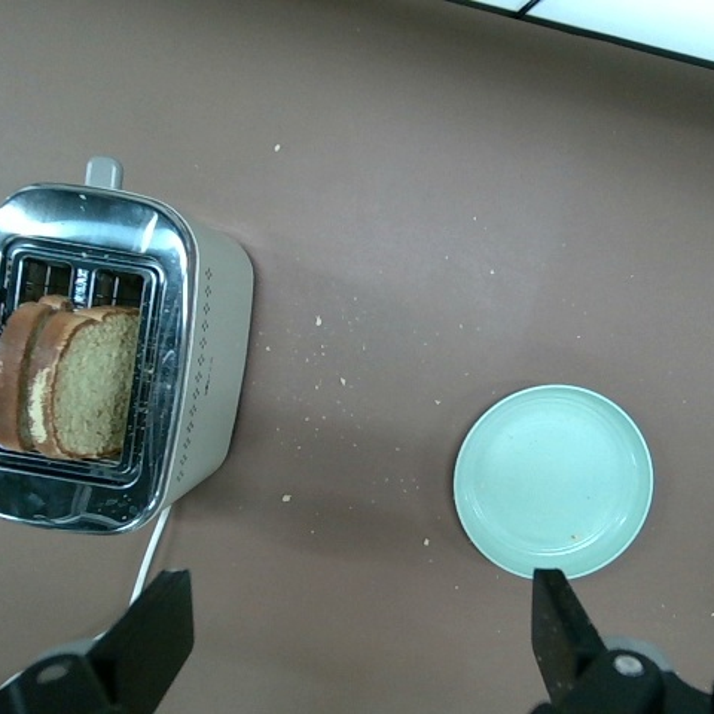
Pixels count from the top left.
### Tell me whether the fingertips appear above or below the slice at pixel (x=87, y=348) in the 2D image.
below

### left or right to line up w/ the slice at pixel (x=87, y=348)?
left

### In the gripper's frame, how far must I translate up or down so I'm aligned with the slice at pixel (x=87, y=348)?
up by 53 mm

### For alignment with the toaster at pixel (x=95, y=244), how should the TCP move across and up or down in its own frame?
left by 203 mm, up by 124 mm

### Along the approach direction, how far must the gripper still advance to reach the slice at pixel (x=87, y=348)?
about 221 mm

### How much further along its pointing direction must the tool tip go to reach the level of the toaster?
about 247 mm

